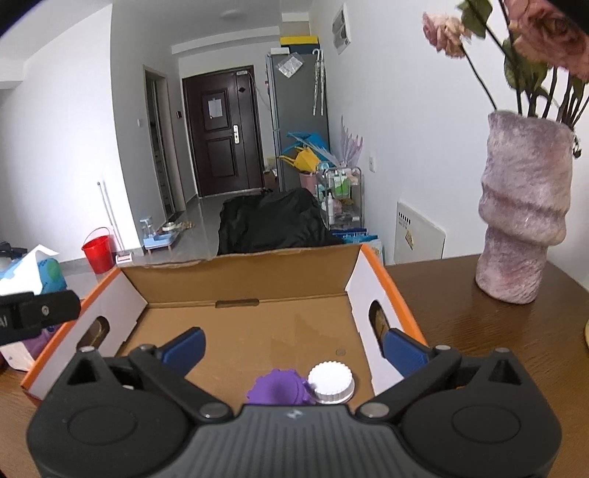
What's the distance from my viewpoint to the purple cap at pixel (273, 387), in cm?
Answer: Looks like 20.0 cm.
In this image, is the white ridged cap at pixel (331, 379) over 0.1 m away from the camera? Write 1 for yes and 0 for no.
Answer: 1
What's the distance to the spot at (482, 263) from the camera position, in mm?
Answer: Approximately 330 mm.
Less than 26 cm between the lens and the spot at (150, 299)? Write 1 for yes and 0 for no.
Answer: 0
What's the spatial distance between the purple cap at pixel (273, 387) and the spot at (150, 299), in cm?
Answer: The distance is about 24.7 cm.
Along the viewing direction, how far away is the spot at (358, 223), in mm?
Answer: That's 1900 mm.
